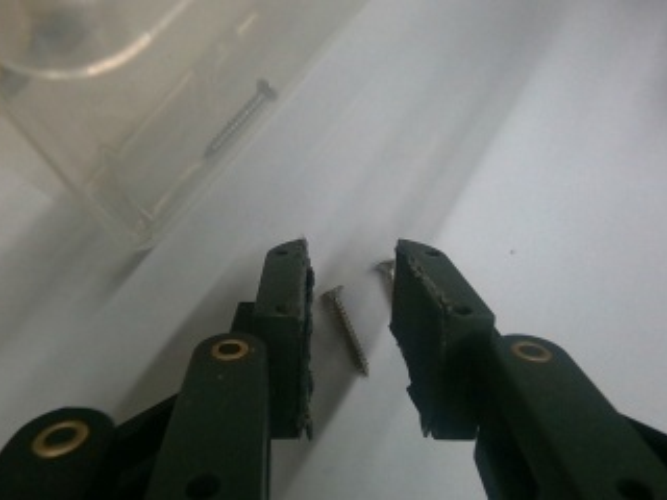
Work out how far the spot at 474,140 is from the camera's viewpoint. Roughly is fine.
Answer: 16 centimetres
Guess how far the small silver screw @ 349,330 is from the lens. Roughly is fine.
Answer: 13 centimetres
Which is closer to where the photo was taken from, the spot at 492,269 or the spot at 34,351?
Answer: the spot at 34,351
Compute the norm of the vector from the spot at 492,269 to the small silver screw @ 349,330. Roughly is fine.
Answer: 5 centimetres
